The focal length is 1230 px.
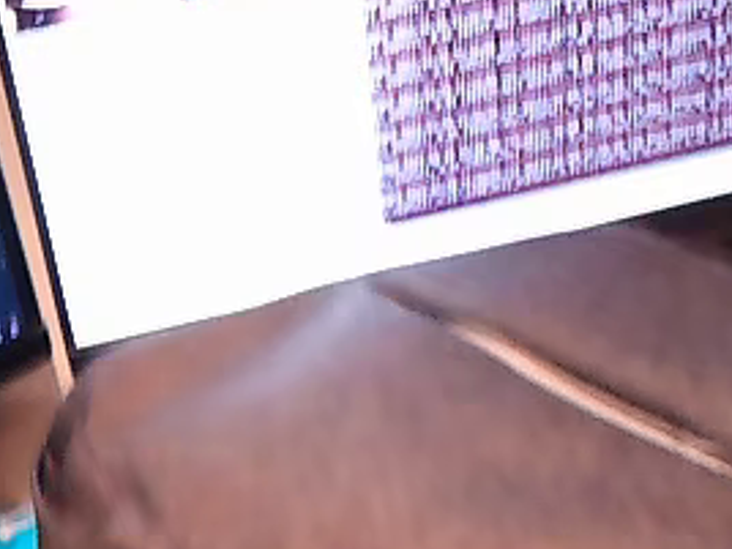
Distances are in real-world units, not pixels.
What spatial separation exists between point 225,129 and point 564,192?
17.2cm

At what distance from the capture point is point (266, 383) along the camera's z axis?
0.371 m

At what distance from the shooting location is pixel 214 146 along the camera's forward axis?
55.7cm

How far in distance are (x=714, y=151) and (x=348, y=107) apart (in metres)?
0.190

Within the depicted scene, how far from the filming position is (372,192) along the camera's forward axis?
0.591 meters

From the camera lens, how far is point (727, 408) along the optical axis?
0.342 meters

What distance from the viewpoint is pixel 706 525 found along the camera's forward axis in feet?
0.979

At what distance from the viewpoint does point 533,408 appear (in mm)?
349

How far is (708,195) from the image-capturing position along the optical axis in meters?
0.650

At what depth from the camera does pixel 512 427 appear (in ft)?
1.120

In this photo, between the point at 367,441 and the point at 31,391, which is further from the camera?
the point at 31,391

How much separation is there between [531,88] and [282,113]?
11.9 cm

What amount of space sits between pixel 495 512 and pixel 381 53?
306mm

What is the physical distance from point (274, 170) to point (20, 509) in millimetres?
216

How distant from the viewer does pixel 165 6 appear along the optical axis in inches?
20.91

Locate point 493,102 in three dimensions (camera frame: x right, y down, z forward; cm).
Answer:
(5.7, -7.8, 59.6)

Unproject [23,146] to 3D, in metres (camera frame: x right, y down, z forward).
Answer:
(-0.146, -0.056, 0.524)

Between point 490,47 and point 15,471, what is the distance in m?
0.306

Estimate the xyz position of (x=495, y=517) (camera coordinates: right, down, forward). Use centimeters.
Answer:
(3.2, 6.0, 30.8)

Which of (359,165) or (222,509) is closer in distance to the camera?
(222,509)
